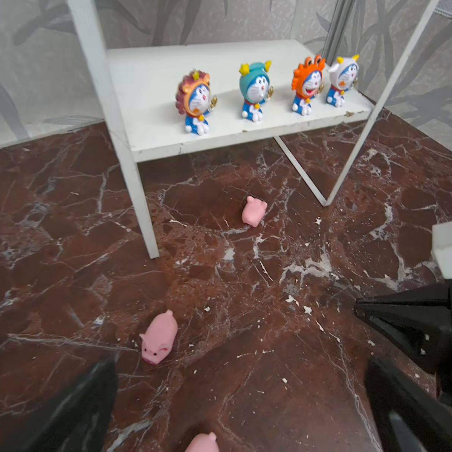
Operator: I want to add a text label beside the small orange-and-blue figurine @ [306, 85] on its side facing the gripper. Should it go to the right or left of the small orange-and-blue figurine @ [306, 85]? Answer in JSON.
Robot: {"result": "left"}
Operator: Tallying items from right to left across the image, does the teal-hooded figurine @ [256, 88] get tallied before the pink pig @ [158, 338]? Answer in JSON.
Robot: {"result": "yes"}
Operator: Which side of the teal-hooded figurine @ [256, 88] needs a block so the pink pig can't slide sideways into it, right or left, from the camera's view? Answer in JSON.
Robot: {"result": "left"}
